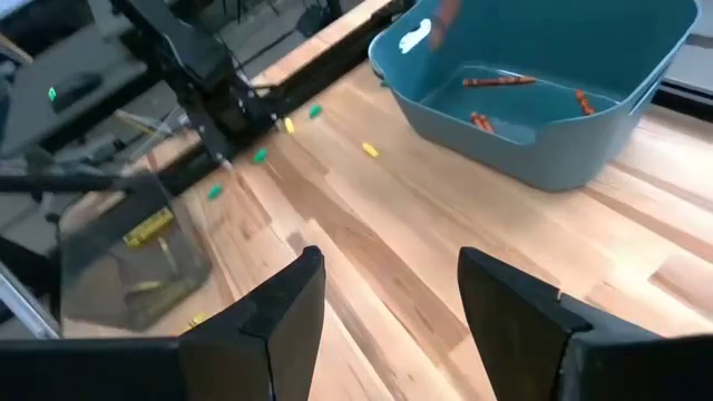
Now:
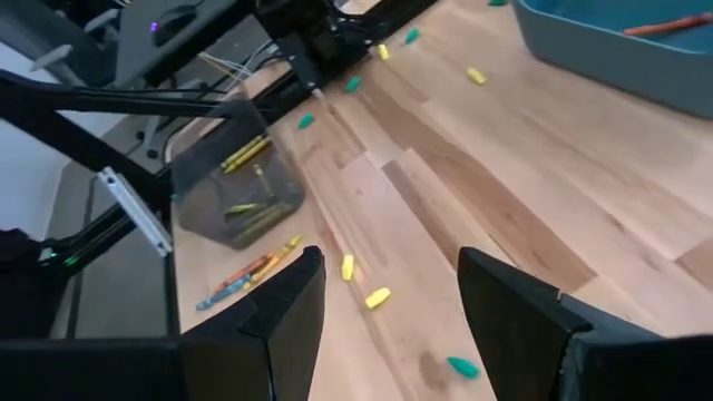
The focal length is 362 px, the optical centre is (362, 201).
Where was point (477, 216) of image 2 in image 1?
[372, 284]
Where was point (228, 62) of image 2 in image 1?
[146, 119]
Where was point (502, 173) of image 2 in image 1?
[393, 241]
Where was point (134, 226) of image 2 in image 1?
[12, 315]
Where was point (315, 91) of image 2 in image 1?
[224, 162]
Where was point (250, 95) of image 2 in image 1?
[156, 166]
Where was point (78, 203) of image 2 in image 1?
out of view
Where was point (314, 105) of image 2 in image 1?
[223, 175]
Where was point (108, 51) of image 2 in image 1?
out of view
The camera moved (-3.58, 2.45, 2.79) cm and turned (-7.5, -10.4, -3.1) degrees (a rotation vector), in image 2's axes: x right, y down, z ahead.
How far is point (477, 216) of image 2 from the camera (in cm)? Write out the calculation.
Match in image 1: (372, 284)
Lens distortion: small
Corrected for the turn = (372, 284) rotated by (7.5, 10.4, 3.1) degrees = (435, 239)
Shift in x = 435 − 477 = -42 px
Pixels from centre = 435 − 362 = 73 px
Depth = (focal length × move right − pixels from centre × move ahead) ÷ shift = (362 × (-3.58) − 73 × 2.79) ÷ (-42) = (-1295.96 − 203.67) ÷ (-42) = -1499.63 ÷ (-42) = 35.7 cm
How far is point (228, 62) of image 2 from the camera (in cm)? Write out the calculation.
Match in image 1: (146, 119)
Lens distortion: small
Corrected for the turn = (146, 119) rotated by (7.5, 10.4, 3.1) degrees = (226, 67)
Shift in y = 67 − 62 = 5 px, too small to triangulate
Depth by eye ≈ 267.3 cm
